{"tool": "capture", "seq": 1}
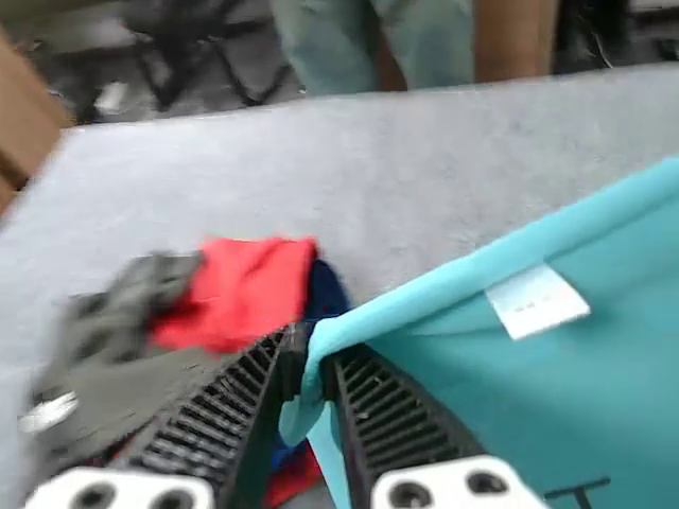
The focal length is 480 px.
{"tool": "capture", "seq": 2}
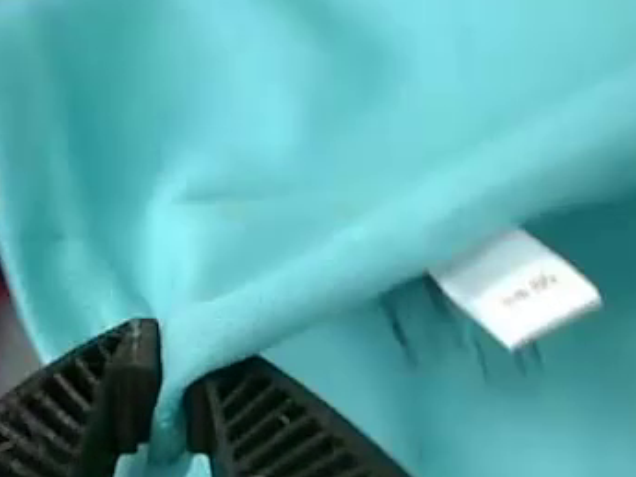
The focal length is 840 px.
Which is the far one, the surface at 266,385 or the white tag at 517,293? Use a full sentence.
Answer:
Looking at the surface at 266,385 and the white tag at 517,293, the one further back is the white tag at 517,293.
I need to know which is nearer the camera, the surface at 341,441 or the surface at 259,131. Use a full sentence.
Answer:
From the camera's viewpoint, the closer of the surface at 341,441 and the surface at 259,131 is the surface at 341,441.
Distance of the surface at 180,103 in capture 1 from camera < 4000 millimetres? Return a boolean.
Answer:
true
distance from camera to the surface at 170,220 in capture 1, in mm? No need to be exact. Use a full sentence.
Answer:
The surface at 170,220 in capture 1 lies at roughly 412 millimetres from the camera.
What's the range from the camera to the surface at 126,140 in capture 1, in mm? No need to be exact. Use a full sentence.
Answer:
The surface at 126,140 in capture 1 appears at a camera distance of 505 millimetres.
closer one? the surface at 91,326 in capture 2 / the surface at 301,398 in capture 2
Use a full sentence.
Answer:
Of the two, the surface at 91,326 in capture 2 and the surface at 301,398 in capture 2, the one nearest the camera is the surface at 301,398 in capture 2.
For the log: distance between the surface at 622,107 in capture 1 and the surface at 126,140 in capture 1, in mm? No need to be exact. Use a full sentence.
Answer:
The surface at 622,107 in capture 1 and the surface at 126,140 in capture 1 sit about 450 millimetres from each other.
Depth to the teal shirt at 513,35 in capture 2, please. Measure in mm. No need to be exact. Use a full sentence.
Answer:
Looking through the camera, the teal shirt at 513,35 in capture 2 is about 170 millimetres away.
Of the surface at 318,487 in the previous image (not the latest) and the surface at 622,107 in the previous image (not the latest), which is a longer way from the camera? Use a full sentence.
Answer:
For the surface at 318,487 in the previous image (not the latest) versus the surface at 622,107 in the previous image (not the latest), the deeper object is the surface at 622,107 in the previous image (not the latest).
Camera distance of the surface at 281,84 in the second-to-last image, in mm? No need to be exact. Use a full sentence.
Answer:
The surface at 281,84 in the second-to-last image appears at a camera distance of 1740 millimetres.
